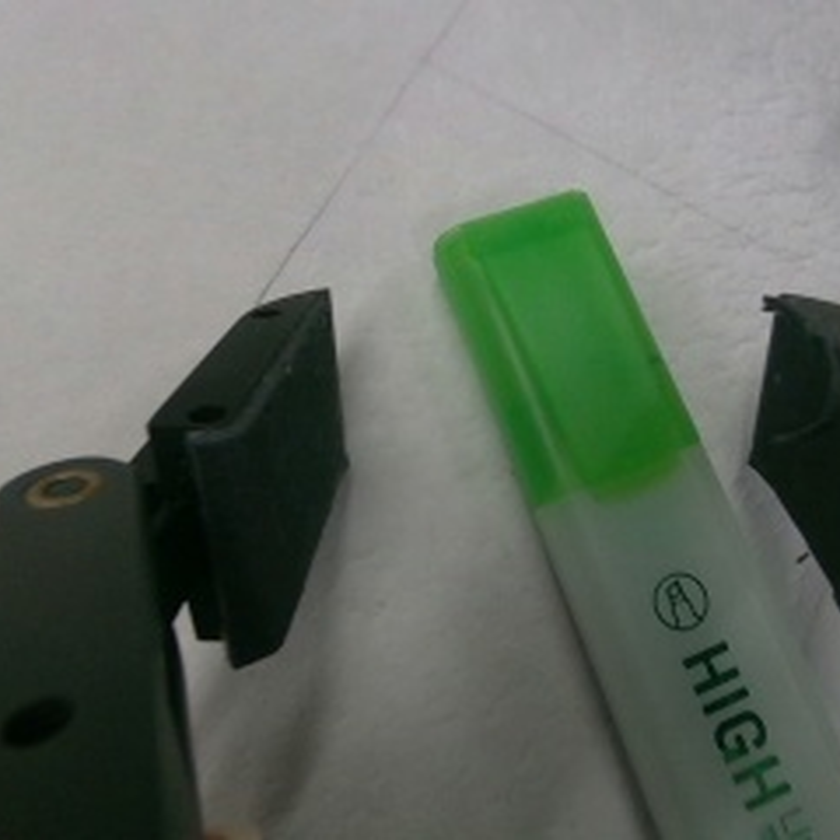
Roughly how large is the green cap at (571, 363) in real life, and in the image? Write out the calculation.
True size ~ 4.0 cm
Edges: (513, 212), (622, 493)
Apparent size = sqrt((622 - 513)**2 + (493 - 212)**2) = 301 px
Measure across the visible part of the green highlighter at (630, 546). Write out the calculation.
True size ~ 2.4 cm
Edges: (558, 578), (728, 503)
Apparent size = sqrt((728 - 558)**2 + (578 - 503)**2) = 186 px
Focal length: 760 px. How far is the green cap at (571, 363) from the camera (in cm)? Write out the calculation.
Depth = focal length * true size / apparent size = 760 * 4.0 / 301 = 10.1 cm
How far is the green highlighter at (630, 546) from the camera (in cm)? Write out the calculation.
Depth = focal length * true size / apparent size = 760 * 2.4 / 186 = 9.8 cm
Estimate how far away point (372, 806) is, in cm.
9.7
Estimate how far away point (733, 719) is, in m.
0.091
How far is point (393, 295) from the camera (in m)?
0.113
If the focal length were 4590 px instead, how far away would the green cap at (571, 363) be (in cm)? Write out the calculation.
Depth = focal length * true size / apparent size = 4590 * 4.0 / 301 = 61.0 cm
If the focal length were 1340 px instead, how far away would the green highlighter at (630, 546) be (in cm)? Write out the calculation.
Depth = focal length * true size / apparent size = 1340 * 2.4 / 186 = 17.3 cm
